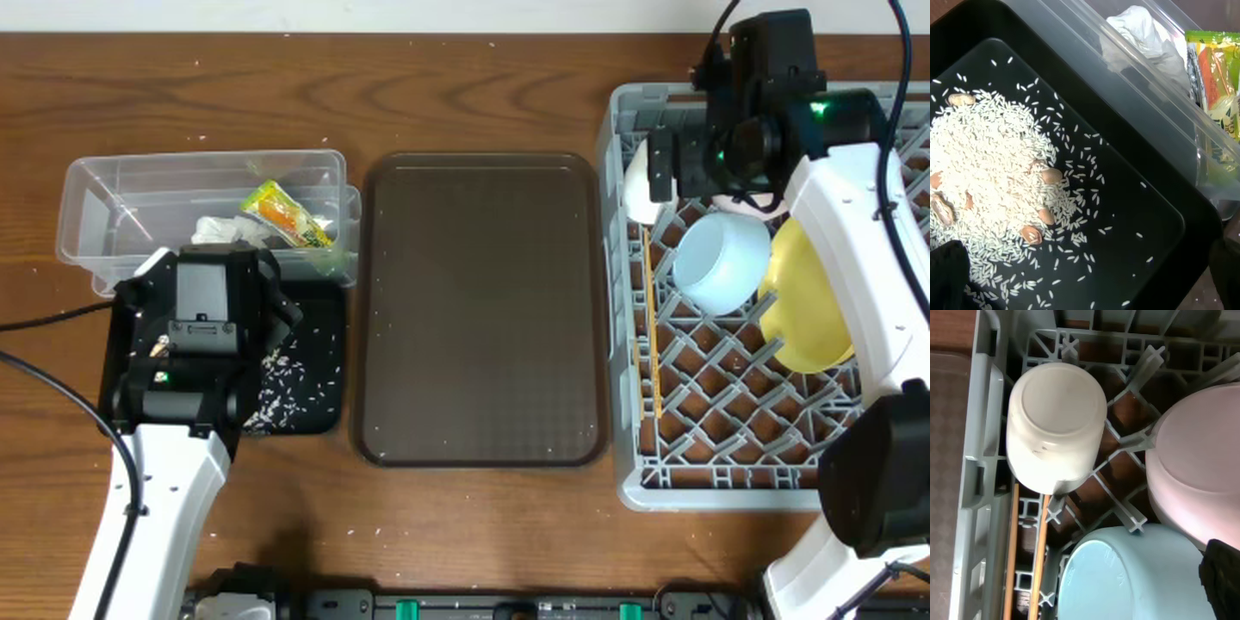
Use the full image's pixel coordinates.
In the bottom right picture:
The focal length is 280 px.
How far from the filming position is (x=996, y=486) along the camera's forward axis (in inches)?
8.38

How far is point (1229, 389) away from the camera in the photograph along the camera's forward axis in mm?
183

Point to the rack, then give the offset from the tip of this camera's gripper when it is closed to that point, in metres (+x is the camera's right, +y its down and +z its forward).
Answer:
(982, 482), offset (-0.061, -0.022, 0.091)

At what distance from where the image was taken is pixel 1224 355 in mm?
257

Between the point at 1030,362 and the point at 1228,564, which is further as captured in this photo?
the point at 1030,362

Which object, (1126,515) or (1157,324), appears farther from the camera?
(1157,324)

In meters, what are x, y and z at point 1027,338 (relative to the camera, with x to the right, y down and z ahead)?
(-0.051, -0.111, 0.240)

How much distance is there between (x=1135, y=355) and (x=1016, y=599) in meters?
0.246

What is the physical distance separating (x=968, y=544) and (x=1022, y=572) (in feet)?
0.306

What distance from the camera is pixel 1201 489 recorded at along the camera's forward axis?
0.555ft

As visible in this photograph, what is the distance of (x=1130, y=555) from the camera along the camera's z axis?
16.3 cm

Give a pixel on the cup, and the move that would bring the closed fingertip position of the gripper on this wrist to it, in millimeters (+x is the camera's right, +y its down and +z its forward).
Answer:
(1052, 426), offset (-10, -56, 60)

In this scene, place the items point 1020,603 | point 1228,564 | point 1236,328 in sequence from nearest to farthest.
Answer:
point 1228,564 < point 1236,328 < point 1020,603

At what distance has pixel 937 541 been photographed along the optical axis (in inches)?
10.27

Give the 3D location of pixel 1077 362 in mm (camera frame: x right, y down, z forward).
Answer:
(-7, -91, 248)

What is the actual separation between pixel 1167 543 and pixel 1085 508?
0.340 ft

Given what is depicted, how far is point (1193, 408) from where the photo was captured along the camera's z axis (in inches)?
7.42

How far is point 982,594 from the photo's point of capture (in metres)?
0.205

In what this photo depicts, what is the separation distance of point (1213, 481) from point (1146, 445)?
0.158ft
